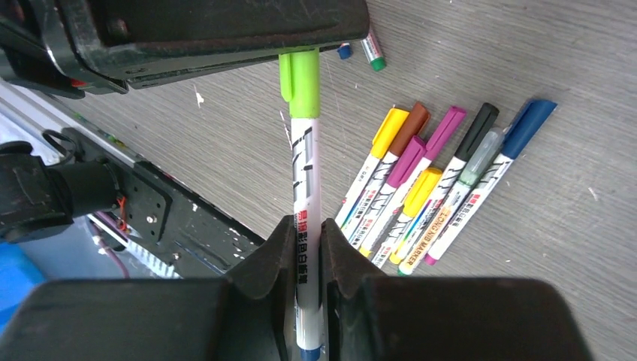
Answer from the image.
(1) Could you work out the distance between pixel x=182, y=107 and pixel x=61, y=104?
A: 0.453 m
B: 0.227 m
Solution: B: 0.227 m
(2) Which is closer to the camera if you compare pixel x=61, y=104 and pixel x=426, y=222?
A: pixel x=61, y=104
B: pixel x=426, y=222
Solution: B: pixel x=426, y=222
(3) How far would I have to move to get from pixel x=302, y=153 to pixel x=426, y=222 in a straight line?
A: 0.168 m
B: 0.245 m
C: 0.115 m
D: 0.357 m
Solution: A: 0.168 m
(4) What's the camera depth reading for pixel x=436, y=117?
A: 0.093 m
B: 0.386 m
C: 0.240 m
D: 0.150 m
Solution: C: 0.240 m
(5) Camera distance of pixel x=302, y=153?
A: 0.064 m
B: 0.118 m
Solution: B: 0.118 m
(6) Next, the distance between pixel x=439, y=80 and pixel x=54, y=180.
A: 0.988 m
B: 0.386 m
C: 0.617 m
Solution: B: 0.386 m
